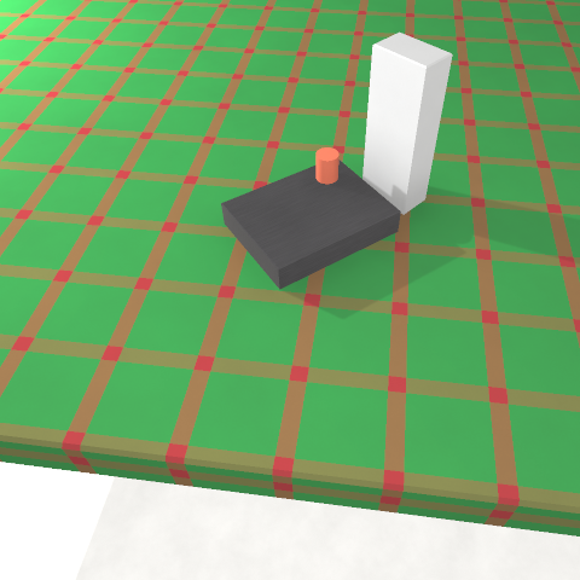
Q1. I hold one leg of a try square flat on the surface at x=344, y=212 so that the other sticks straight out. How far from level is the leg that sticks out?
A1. 90°.

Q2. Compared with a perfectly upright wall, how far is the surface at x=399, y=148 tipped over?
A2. 0°.

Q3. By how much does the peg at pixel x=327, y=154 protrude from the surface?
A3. 0.017 m.

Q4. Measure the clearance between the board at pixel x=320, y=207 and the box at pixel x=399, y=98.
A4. 0.006 m.

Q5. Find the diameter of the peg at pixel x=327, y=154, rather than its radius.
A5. 0.014 m.

